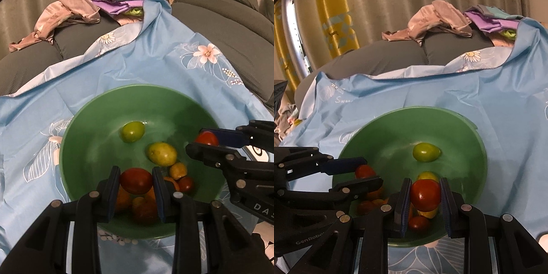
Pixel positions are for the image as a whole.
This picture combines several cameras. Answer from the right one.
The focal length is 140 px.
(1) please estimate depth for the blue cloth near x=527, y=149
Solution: 19.7 cm
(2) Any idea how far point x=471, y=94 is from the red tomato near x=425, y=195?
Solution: 33.9 cm
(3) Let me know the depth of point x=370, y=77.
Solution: 49.2 cm
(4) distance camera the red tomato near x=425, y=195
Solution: 9.9 cm
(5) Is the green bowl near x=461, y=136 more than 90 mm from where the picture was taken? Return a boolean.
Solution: True
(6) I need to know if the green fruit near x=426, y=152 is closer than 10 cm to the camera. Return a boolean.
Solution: False
